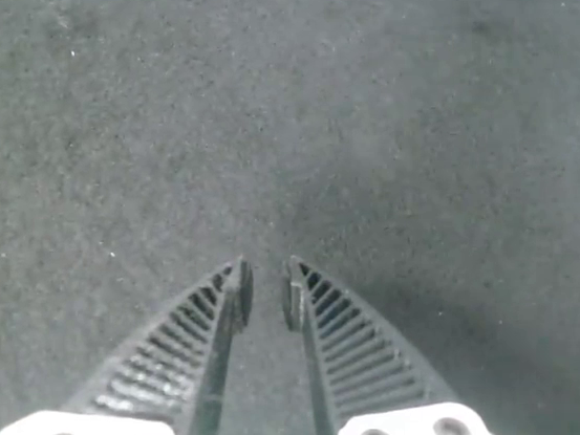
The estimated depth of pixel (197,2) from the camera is 183mm.
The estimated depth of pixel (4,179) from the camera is 173mm.
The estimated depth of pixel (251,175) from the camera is 168mm.
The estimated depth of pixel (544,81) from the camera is 170mm.
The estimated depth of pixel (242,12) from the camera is 181mm.
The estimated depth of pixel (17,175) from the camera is 173mm.
